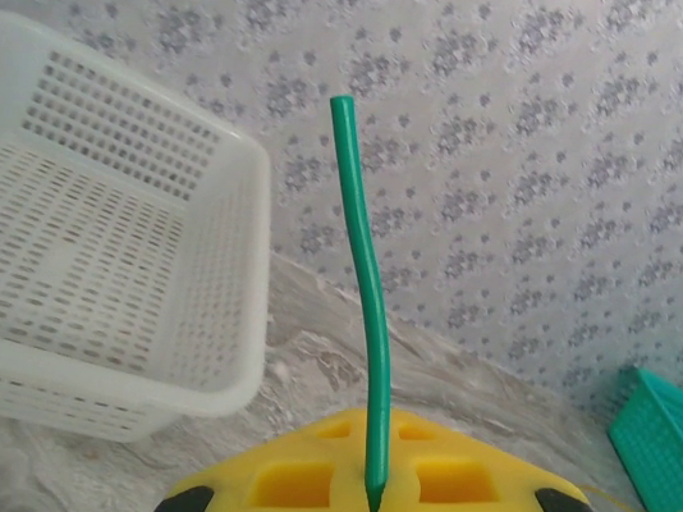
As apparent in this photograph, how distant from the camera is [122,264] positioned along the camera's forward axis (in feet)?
1.438

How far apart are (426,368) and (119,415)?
392 mm

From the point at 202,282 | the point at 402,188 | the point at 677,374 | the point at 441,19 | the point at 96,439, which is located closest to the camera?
the point at 96,439

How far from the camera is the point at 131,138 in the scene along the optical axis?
504 millimetres

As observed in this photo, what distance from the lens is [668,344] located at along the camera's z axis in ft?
2.360

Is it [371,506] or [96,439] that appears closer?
[371,506]

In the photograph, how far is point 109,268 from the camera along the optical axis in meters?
0.429

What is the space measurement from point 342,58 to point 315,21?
0.042m

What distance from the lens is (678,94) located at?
512 millimetres

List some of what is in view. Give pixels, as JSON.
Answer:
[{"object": "thin green cable", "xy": [366, 273]}]

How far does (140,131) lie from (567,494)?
0.520 metres

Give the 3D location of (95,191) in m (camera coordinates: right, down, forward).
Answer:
(-0.235, -0.062, 0.488)

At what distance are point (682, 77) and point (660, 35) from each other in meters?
0.056

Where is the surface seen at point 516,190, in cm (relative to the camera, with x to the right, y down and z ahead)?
(20.4, -7.7, 57.5)

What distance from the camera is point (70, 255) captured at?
414 millimetres

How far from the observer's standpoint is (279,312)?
1.711 feet

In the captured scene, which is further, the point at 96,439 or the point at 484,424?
the point at 484,424

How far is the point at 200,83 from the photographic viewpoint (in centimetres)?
50.7
